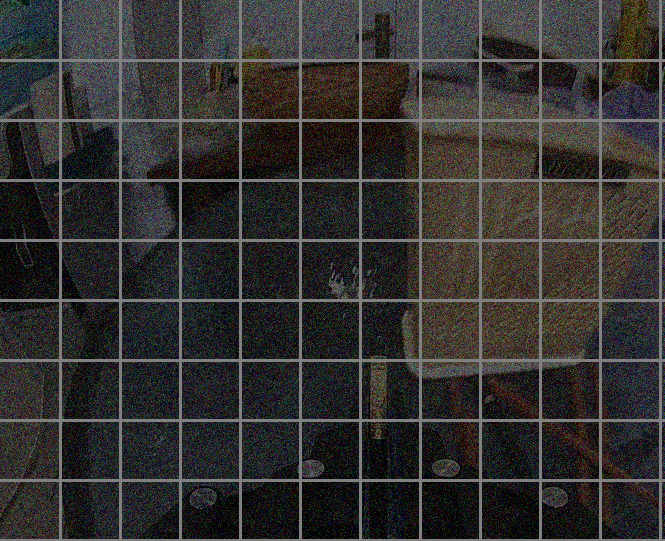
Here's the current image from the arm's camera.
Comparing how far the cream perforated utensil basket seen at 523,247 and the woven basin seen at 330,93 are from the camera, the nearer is the cream perforated utensil basket.
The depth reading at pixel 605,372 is 18.9 cm.
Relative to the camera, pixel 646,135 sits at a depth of 57.4 cm.
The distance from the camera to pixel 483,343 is 19.1 cm.
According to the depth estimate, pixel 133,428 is 19.7 cm from the camera.
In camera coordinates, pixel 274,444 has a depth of 18.4 cm.
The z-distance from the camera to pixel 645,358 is 18.9 cm.
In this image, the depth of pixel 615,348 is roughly 20.4 cm.
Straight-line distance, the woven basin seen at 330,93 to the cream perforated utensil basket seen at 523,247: 59.0 cm.
